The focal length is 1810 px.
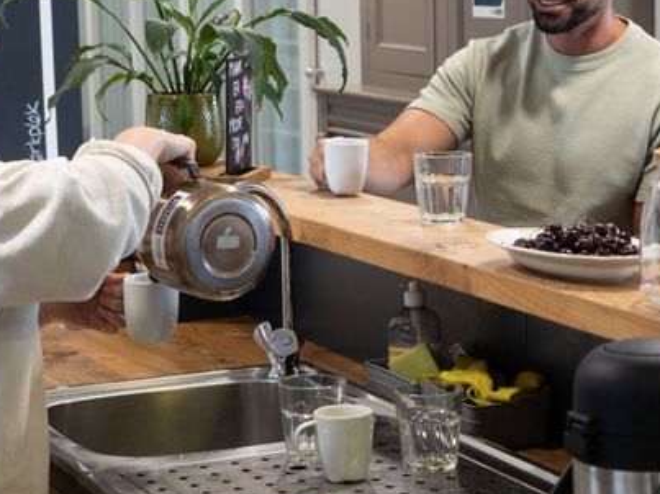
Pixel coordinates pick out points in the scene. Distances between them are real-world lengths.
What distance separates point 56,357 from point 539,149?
106 centimetres

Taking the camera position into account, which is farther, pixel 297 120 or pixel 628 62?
pixel 297 120

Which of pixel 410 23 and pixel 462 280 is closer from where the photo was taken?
pixel 462 280

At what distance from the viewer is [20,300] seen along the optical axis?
86.0 inches

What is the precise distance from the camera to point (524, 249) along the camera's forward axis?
2.22 meters

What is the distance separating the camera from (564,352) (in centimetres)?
248

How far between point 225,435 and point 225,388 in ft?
0.24

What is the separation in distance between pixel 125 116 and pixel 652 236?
960cm

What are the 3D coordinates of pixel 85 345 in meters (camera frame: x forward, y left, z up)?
(3.29, 0.44, -0.18)

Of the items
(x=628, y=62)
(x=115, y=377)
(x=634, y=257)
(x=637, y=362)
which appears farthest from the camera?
(x=628, y=62)

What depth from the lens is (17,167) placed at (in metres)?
2.15

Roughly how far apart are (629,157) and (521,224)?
28cm

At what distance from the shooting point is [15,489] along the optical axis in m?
2.29

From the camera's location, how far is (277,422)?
2.85m

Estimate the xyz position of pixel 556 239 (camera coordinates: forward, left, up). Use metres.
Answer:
(2.23, -0.28, 0.01)

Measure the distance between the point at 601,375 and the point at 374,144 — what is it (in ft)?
6.68

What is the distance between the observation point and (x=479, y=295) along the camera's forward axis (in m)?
2.32

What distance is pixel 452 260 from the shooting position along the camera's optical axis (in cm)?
239

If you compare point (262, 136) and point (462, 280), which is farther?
point (262, 136)

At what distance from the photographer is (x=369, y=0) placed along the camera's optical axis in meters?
7.58

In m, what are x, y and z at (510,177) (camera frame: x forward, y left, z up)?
(3.68, -0.37, 0.14)

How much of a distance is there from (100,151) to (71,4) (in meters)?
2.46

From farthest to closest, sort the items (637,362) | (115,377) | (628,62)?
(628,62) → (115,377) → (637,362)
